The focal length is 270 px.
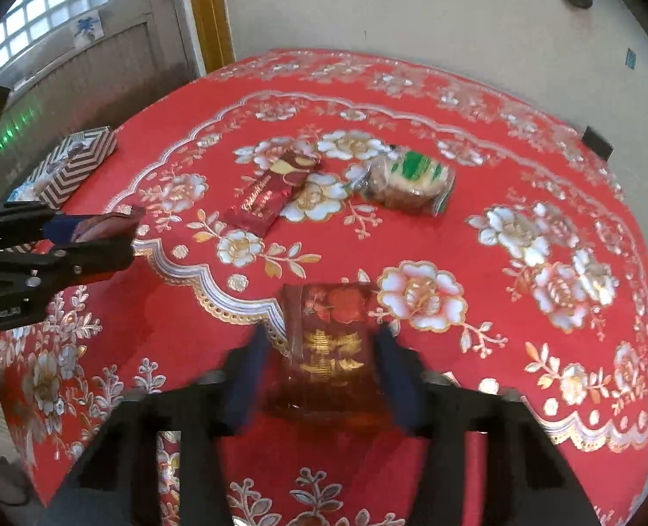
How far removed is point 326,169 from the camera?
0.654ft

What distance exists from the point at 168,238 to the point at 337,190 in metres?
0.126

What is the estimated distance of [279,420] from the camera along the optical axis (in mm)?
105

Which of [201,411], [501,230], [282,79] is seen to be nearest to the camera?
[201,411]

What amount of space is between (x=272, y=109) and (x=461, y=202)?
0.756 ft

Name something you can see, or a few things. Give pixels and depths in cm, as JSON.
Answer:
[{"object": "packet", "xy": [108, 224], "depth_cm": 11.1}]

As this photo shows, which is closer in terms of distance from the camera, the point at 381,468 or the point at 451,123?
the point at 381,468

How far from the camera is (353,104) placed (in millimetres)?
271

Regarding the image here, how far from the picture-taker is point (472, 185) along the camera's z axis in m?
0.190

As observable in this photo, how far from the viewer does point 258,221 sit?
0.545ft

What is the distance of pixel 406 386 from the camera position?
74 millimetres

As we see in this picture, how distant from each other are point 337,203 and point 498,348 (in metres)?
0.137

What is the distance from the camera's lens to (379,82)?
325 millimetres

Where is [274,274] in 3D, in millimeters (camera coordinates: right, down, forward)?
(-28, 6, 148)

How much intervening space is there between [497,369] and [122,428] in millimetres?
162

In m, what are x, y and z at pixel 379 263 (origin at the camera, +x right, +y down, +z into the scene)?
(0.032, 0.000, 0.150)

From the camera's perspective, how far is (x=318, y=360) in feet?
0.312
